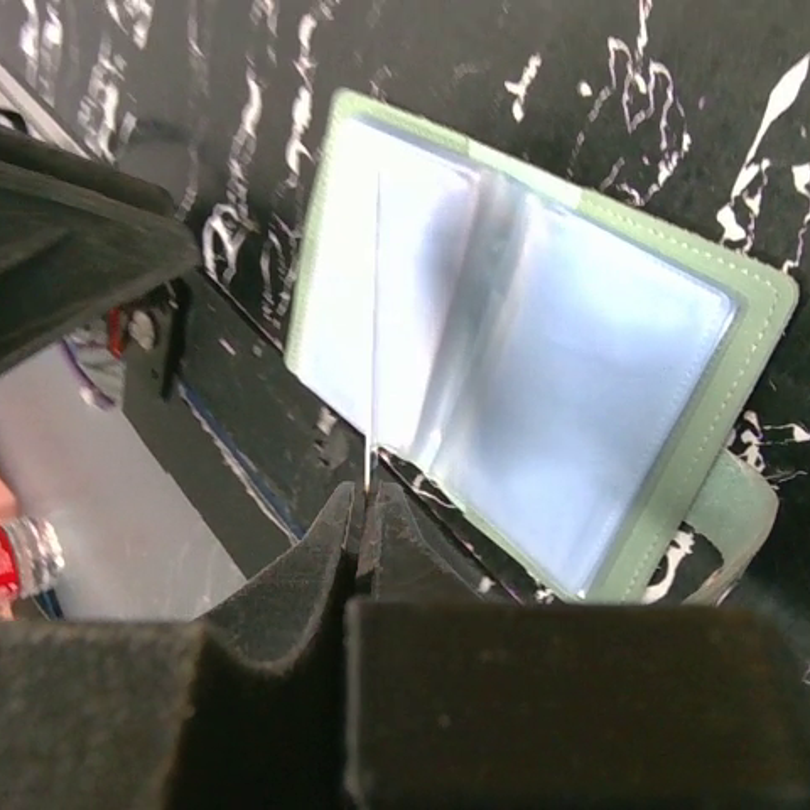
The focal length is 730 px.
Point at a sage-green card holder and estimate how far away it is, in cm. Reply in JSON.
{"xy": [535, 336], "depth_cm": 18.9}
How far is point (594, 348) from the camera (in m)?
0.178
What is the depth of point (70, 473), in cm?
54.8
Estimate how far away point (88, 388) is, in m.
0.479
